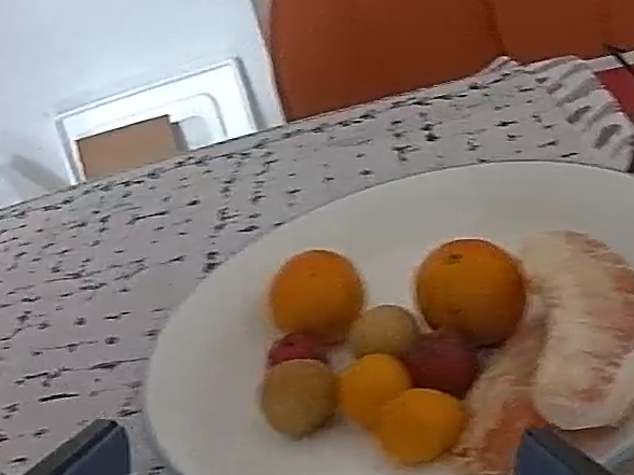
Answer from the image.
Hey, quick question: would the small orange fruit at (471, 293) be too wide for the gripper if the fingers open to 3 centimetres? yes
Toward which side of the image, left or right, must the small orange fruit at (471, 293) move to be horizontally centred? left
